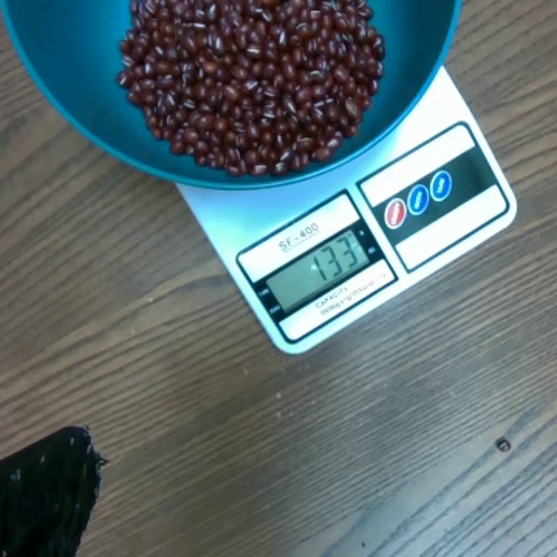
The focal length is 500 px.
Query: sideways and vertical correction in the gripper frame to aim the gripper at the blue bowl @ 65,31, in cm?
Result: left by 11.4 cm, up by 7.4 cm
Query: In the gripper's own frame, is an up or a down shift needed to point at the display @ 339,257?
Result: down
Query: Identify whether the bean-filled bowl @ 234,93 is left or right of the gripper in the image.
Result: left
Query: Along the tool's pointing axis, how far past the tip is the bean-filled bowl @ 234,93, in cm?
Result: 16.2 cm
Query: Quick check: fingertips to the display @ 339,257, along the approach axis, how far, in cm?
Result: 17.3 cm
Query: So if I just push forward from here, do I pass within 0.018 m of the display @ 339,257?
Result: no
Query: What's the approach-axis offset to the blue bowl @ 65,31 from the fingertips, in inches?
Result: 6.2 in
